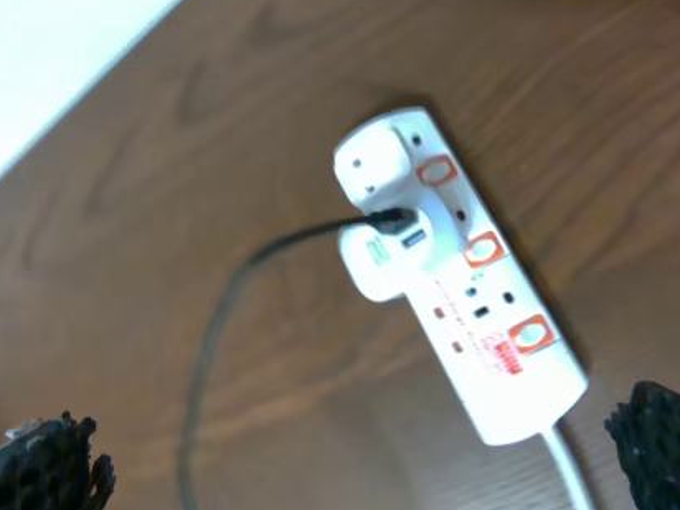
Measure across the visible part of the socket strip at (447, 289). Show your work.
True span ≈ 20.8 cm
Edges: (352, 133), (535, 433)
Span in pixels = √((535 − 352)² + (433 − 133)²) = 351 px
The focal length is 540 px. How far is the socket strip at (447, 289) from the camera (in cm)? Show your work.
Depth = focal length × true span / span in pixels = 540 × 20.8 / 351 = 32.0 cm
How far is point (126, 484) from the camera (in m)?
0.46
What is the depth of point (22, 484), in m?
0.08
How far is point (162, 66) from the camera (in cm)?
46.4
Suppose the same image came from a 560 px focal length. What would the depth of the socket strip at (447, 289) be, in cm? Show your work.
Depth = focal length × true span / span in pixels = 560 × 20.8 / 351 = 33.2 cm
